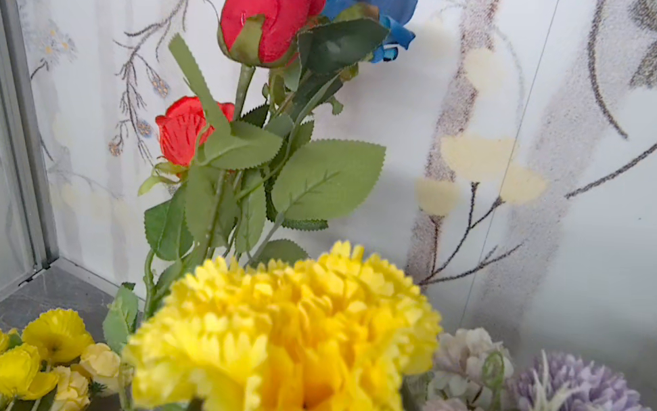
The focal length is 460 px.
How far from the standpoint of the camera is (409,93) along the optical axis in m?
0.403

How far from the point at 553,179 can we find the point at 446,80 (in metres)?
0.116

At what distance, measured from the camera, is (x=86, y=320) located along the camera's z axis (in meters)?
0.633

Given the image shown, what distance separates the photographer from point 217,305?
87 mm

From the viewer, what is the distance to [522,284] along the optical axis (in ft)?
1.458

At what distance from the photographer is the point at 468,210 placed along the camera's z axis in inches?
17.04

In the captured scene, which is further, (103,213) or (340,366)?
(103,213)

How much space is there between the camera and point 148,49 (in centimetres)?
47.9

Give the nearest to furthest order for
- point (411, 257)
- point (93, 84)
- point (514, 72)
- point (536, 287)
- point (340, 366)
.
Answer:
point (340, 366), point (514, 72), point (536, 287), point (411, 257), point (93, 84)

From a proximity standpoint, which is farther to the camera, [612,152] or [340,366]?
[612,152]

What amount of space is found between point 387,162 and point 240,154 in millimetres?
234

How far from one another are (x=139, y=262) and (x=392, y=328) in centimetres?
61.4

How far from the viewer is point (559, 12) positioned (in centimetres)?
33.9

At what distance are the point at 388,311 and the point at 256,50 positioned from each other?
0.164 meters

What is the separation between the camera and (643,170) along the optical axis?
36.8 centimetres

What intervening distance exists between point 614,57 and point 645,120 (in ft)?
0.165

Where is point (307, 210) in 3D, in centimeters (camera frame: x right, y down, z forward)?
(-1.2, 0.1, 25.8)

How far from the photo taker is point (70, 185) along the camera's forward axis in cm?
62.2

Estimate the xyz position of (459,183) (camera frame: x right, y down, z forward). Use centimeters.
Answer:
(11.7, -2.1, 42.5)

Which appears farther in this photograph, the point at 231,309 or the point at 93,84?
the point at 93,84

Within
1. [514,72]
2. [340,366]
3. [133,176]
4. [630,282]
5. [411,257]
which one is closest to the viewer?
[340,366]

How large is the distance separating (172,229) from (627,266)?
14.26 inches

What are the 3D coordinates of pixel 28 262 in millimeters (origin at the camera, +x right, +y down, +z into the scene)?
(-449, 77, 664)
